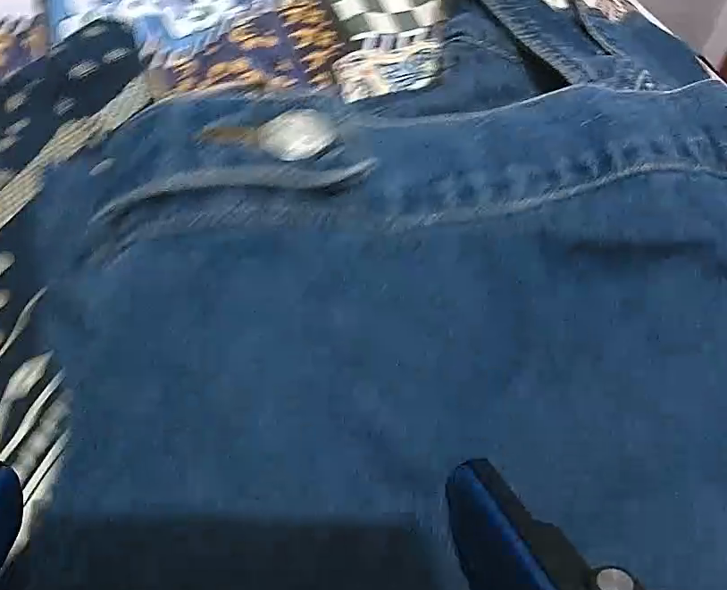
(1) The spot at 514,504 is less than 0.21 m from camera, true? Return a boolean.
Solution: true
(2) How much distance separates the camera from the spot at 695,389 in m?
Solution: ~0.136 m
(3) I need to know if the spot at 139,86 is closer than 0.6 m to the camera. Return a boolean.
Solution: true
